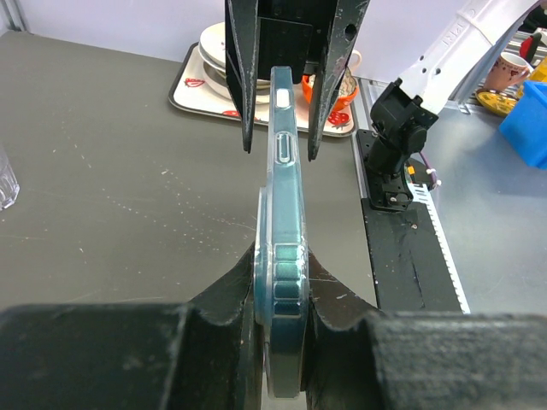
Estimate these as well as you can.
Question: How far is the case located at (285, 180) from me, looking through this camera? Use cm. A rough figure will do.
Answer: Around 10 centimeters.

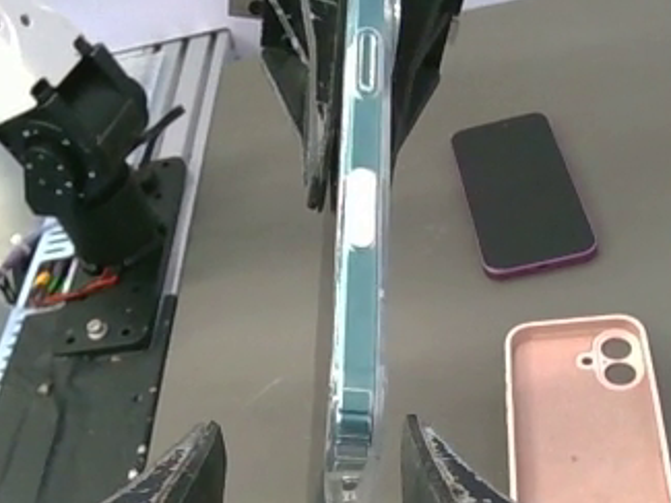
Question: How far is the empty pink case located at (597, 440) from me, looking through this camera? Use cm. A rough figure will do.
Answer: Around 40 centimeters.

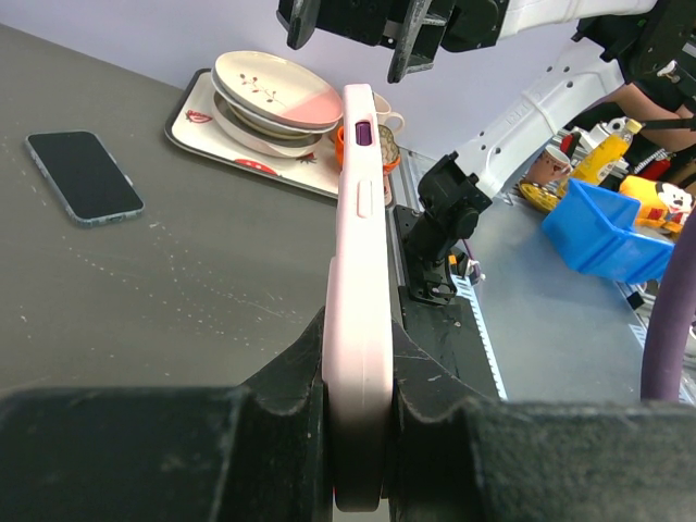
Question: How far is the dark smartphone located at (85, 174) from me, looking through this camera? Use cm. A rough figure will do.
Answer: Around 47 centimeters.

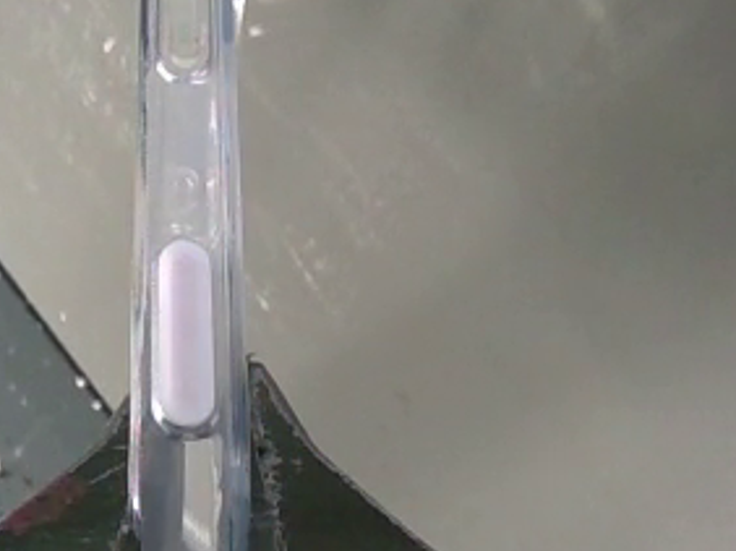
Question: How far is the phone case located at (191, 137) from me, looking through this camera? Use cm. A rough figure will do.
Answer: Around 10 centimeters.

